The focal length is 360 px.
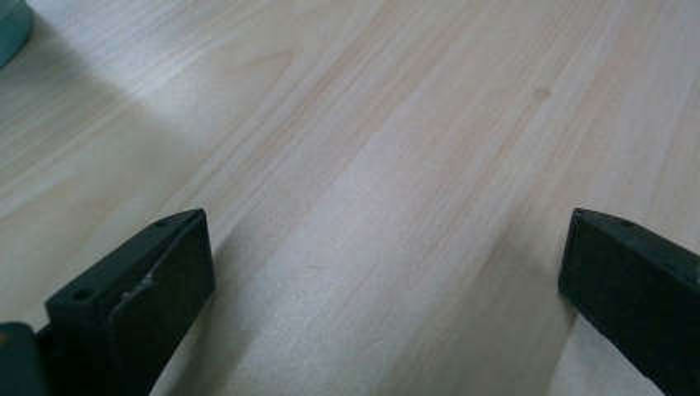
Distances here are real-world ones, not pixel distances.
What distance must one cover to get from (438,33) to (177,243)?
12.5 cm

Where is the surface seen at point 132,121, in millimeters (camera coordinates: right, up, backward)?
(-75, 26, -122)

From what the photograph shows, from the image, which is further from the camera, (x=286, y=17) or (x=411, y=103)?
(x=286, y=17)

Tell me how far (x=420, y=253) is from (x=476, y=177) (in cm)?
3.2

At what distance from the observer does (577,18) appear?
147 mm

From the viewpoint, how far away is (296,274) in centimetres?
9.9

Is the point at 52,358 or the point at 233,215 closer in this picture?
the point at 52,358

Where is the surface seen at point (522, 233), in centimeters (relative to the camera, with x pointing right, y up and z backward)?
(5.0, -1.0, -10.4)

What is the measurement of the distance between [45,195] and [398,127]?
0.11 meters

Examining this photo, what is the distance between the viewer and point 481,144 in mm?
119

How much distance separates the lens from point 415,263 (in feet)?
0.33

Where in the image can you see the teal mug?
(9, 28)

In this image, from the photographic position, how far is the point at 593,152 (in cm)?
11.7

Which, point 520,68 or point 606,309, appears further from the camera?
point 520,68

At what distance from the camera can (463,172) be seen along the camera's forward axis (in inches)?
4.48

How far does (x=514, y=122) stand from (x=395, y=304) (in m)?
0.07

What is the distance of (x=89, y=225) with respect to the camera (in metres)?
0.10

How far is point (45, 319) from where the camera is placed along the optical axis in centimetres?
9.2
